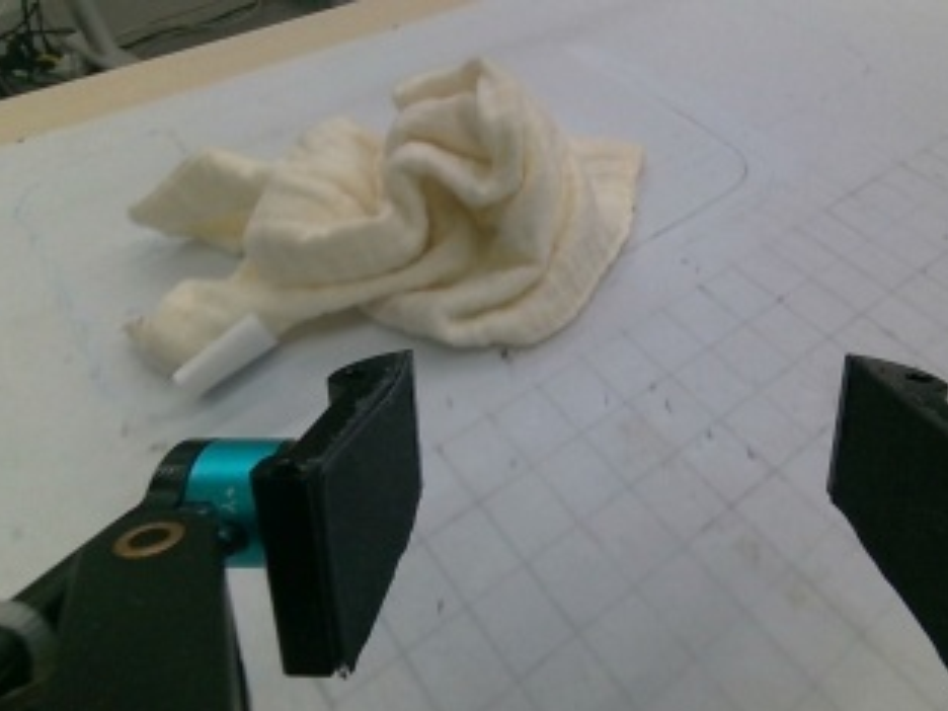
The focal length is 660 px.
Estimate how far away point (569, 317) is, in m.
0.24
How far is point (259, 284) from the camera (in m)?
0.22
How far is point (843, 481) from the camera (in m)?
0.10
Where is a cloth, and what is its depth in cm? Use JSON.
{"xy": [405, 229], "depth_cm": 22.0}
